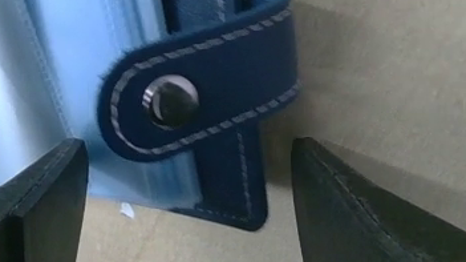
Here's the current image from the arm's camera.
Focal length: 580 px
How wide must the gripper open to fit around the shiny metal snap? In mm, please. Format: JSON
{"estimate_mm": 11}
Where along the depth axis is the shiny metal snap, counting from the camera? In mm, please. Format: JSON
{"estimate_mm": 115}
